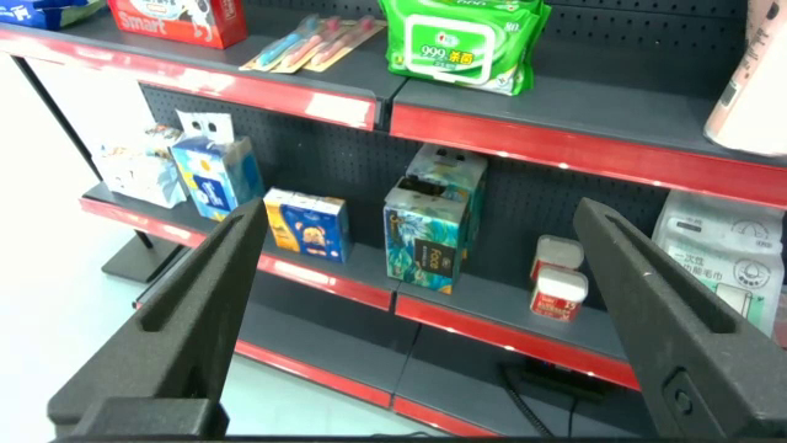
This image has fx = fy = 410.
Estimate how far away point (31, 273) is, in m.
1.409
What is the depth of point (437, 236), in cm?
67.9
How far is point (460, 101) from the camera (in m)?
0.505
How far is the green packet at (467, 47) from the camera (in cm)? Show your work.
Actual size ≈ 18.2 cm
Edges: (389, 47), (533, 47)
Size in pixels = 533 - 389 = 144 px
Distance from the camera = focal length * actual size / size in pixels = 410 * 18.2 / 144 = 51.8 cm
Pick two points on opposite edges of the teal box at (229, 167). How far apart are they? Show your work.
Actual size ≈ 15.8 cm
Edges: (187, 187), (254, 156)
Size in pixels = sqrt((254 - 187)^2 + (187 - 156)^2) = 74 px
